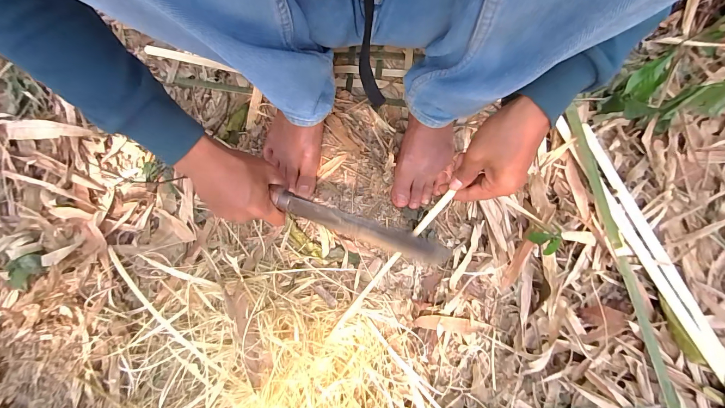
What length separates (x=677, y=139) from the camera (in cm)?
53.9

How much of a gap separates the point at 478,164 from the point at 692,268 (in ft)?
1.75

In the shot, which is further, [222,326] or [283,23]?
[222,326]

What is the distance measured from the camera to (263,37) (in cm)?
28.3

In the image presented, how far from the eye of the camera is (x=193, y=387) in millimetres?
432

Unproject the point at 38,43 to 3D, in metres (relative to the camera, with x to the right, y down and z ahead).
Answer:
(-0.253, -0.126, 0.240)

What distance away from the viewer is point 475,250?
467mm

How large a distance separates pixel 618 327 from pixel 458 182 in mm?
378

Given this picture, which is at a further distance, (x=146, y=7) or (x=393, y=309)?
(x=393, y=309)

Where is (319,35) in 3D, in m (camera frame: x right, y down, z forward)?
(-0.050, -0.196, 0.356)

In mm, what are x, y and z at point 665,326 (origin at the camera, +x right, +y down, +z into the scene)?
(496, 200, 503)

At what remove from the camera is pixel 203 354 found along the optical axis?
16.03 inches

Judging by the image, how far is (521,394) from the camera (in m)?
0.47

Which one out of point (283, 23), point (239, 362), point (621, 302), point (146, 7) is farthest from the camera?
point (621, 302)

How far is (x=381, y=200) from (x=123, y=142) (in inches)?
16.61

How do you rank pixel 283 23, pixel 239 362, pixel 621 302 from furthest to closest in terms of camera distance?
pixel 621 302 > pixel 239 362 > pixel 283 23

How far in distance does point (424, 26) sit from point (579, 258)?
436 mm

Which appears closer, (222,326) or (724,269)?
(222,326)

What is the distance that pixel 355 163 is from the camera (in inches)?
19.07

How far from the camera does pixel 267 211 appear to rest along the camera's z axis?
0.38 meters

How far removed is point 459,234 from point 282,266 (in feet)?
0.91

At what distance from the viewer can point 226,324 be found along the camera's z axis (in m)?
0.43

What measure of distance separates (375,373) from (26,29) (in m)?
0.52
